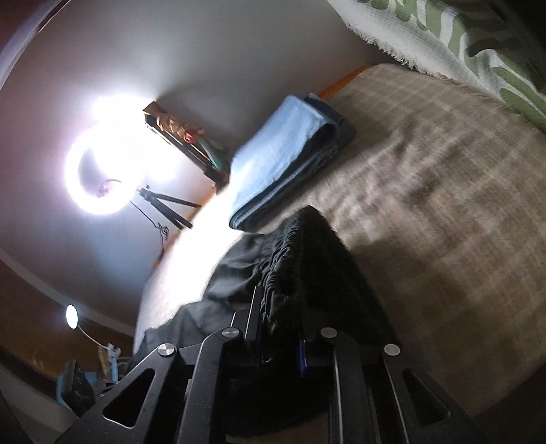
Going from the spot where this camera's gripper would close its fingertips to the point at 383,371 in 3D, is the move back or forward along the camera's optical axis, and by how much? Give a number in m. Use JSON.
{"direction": "back", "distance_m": 0.072}

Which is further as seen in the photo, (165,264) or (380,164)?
(165,264)

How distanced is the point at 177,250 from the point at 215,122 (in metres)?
0.389

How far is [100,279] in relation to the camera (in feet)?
2.898

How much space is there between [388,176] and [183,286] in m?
0.449

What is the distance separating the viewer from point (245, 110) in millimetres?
481

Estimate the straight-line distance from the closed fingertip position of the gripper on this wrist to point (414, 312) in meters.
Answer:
0.108

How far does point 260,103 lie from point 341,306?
526mm

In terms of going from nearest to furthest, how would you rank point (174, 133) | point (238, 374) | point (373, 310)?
point (238, 374), point (373, 310), point (174, 133)

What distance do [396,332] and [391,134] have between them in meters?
0.236

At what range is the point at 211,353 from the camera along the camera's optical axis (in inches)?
2.54

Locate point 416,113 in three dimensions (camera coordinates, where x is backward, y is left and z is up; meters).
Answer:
(-0.204, -0.194, 0.166)

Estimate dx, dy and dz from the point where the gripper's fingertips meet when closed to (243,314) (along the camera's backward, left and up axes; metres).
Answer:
(0.033, 0.016, -0.001)

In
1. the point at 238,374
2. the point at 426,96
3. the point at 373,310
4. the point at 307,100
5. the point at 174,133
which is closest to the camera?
the point at 238,374

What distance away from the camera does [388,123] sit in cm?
23.6

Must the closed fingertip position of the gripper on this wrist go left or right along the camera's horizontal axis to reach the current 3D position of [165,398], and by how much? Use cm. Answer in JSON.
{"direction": "left", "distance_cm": 3.6}

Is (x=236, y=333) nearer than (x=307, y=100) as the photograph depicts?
Yes

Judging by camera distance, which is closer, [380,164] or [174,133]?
[380,164]

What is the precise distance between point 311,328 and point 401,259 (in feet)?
0.396

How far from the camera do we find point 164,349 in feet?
0.213

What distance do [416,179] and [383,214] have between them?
5.4 cm

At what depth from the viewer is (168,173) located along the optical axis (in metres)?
0.574

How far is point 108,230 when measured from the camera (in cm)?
66.9

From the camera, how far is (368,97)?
0.296 metres

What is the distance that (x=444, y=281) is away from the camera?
0.121 meters

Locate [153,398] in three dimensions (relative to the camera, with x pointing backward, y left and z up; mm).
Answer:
(-43, 37, -50)

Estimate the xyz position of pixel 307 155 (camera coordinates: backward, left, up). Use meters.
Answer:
(-0.278, -0.047, 0.111)
